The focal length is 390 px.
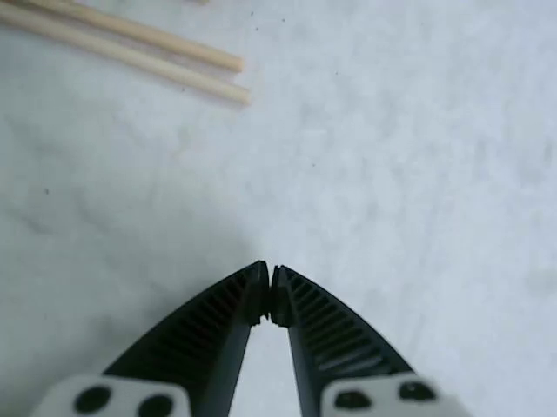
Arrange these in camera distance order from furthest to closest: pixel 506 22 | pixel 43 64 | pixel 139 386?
1. pixel 506 22
2. pixel 43 64
3. pixel 139 386

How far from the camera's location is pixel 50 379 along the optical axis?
140 millimetres

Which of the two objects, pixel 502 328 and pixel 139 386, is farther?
pixel 502 328

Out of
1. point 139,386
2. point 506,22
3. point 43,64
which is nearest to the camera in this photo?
point 139,386

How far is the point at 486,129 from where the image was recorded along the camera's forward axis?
0.196m

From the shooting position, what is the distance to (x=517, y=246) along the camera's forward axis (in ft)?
0.641

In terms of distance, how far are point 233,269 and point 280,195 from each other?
0.120 feet

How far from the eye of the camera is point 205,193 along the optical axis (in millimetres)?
159

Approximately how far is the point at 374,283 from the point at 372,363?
8.8 cm

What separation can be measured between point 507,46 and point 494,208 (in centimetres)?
8.6

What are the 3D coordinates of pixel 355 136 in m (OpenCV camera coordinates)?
(0.031, -0.033, 0.178)

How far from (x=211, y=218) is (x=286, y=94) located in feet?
0.209

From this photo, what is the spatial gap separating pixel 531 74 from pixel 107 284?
22.6cm

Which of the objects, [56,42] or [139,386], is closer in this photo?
[139,386]

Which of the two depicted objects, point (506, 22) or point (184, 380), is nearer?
point (184, 380)

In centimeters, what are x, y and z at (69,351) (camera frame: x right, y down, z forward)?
(-7.9, 5.2, 14.3)

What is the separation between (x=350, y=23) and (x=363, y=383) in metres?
0.158

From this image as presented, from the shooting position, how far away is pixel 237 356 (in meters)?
0.108

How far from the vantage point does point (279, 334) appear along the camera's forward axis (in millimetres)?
161

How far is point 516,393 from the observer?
188 mm

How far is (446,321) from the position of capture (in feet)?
0.594

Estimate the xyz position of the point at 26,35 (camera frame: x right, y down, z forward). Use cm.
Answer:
(-9.8, -6.5, 14.6)

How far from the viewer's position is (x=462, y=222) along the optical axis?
188 millimetres
